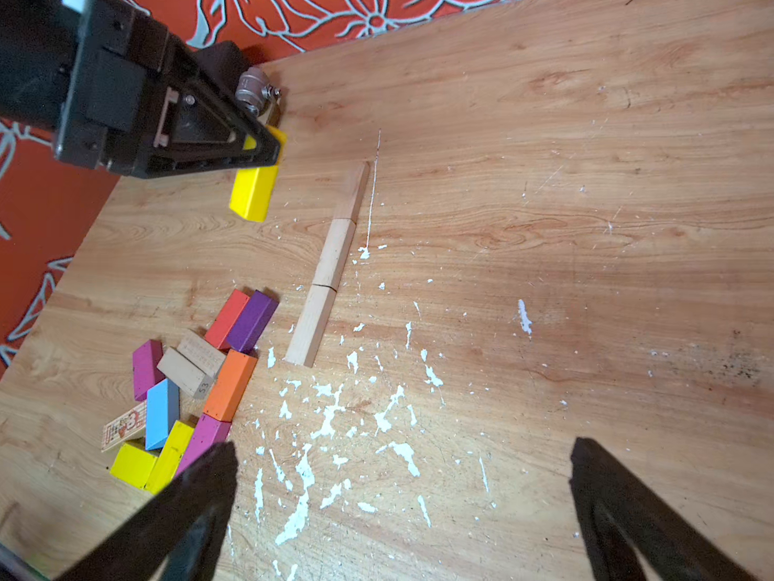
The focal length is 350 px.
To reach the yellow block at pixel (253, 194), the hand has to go left.
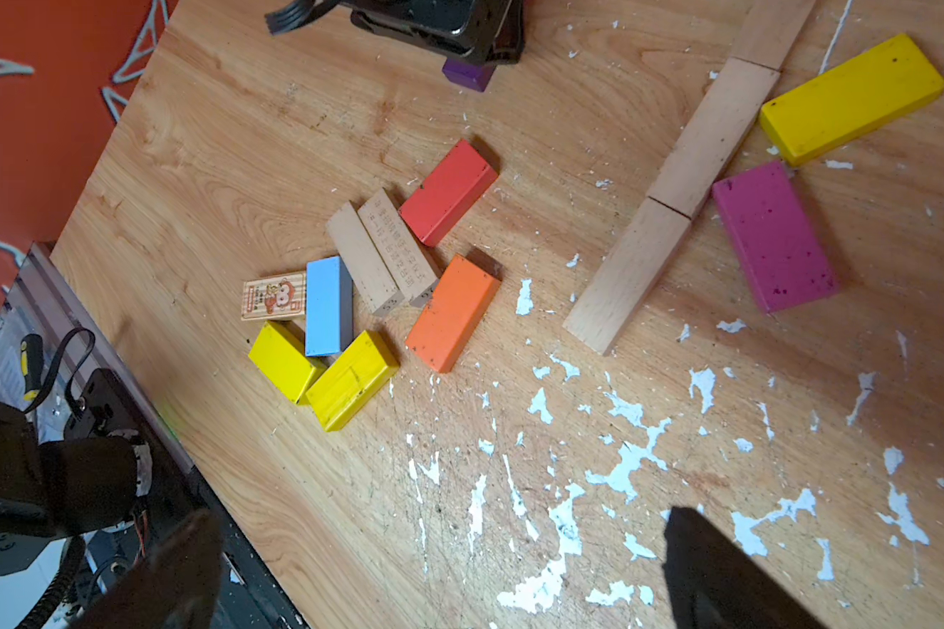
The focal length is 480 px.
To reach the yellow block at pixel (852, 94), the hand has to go right.
